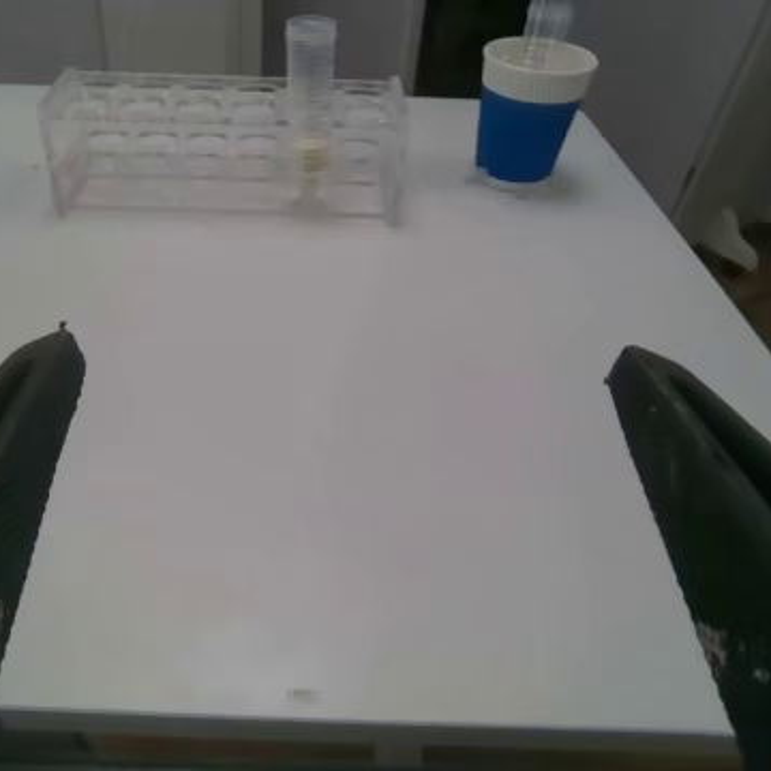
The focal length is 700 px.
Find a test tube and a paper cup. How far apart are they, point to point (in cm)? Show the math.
Test tube: at (315, 131), depth ≈ 45.4 cm
Paper cup: at (530, 103), depth ≈ 47.6 cm
Gap across the image ≈ 15.1 cm
Depth gap = 47.6 − 45.4 = 2.2 cm
Distance = √(gap across the image² + depth gap²) = √(15.1² + 2.2²) = 15.3 cm
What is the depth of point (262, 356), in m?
0.371
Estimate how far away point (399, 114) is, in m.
0.455
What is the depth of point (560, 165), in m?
0.554
